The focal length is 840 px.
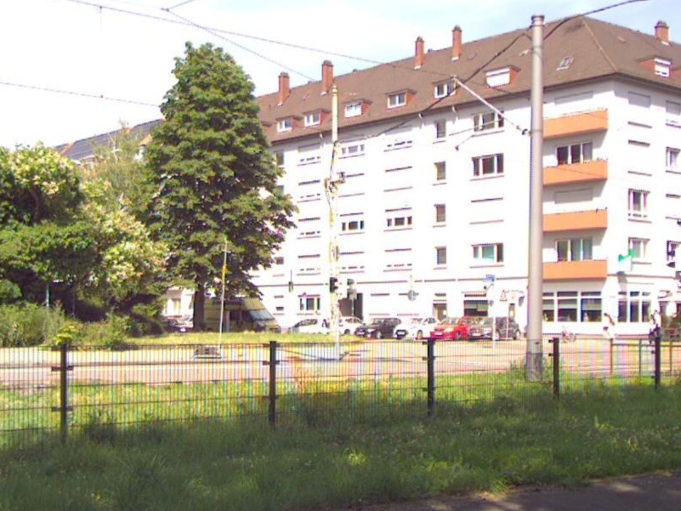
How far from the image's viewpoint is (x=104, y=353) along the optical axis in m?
27.0

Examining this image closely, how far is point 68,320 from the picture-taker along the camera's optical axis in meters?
30.2

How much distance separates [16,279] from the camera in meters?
34.3

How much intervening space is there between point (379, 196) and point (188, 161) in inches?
875

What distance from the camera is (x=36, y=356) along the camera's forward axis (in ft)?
82.5

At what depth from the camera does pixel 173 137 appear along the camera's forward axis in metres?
47.7

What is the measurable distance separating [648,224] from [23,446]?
5376 cm

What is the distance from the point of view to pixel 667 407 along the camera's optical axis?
40.8 ft

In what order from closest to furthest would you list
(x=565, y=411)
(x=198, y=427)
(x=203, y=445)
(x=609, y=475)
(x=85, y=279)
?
(x=609, y=475), (x=203, y=445), (x=198, y=427), (x=565, y=411), (x=85, y=279)

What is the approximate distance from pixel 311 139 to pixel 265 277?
11531 mm

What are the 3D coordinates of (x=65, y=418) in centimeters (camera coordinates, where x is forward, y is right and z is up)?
(989, -340, -194)

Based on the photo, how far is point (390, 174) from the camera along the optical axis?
63.7 m

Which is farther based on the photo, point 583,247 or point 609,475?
point 583,247

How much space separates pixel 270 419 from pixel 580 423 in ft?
12.2

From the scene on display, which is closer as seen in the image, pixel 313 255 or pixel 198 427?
pixel 198 427

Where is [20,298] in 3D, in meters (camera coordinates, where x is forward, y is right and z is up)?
(34.07, -13.62, -1.69)

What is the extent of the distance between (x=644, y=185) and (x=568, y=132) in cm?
583

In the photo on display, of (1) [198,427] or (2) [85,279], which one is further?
(2) [85,279]

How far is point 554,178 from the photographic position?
56093mm

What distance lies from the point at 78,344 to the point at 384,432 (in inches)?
912

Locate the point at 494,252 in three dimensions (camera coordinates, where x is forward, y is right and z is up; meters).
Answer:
(63.74, 10.83, 0.08)

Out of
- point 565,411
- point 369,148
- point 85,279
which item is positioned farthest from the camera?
point 369,148

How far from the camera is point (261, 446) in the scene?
8.35 metres
